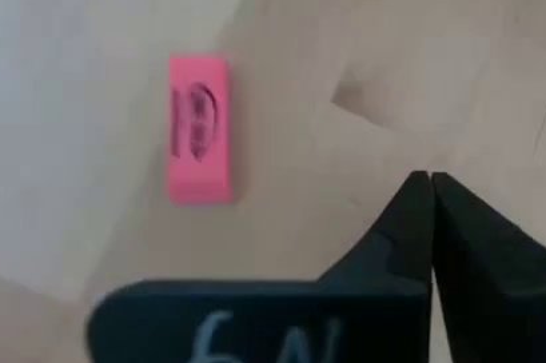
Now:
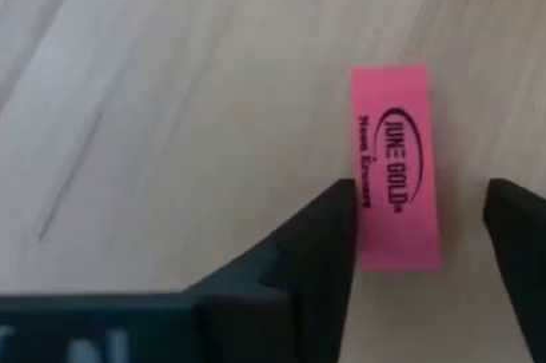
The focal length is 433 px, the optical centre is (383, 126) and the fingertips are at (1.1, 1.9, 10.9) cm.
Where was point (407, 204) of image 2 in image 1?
[205, 156]
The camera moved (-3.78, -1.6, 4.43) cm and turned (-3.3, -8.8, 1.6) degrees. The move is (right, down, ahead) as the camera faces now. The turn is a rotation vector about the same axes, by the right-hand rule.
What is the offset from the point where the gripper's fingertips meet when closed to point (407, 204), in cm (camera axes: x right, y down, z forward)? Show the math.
Match in image 1: (205, 156)
Lens distortion: small
Without the rotation = (205, 156) rotated by (3.3, 8.8, -1.6) degrees = (280, 134)
Parallax in x = 280 - 407 = -127 px
Pixels from centre = 280 - 383 = -103 px
Depth = (focal length * move right - pixels from centre * move ahead) / parallax = (433 * (-3.78) - (-103) * 4.43) / (-127) = (-1636.74 - (-456.29)) / (-127) = -1180.45 / (-127) = 9.3 cm
Right of the camera = (x - centre x) * depth / focal length = (407 - 383) * 9.3 / 433 = 0.5 cm
Down from the camera = (y - centre y) * depth / focal length = (204 - 126) * 9.3 / 433 = 1.7 cm
Offset = (right, down, depth) - fingertips = (0.5, 1.7, 9.3) - (1.1, 1.9, 10.9) = (-0.6, -0.2, -1.6) cm
Would the fingertips close on that exact spot? yes
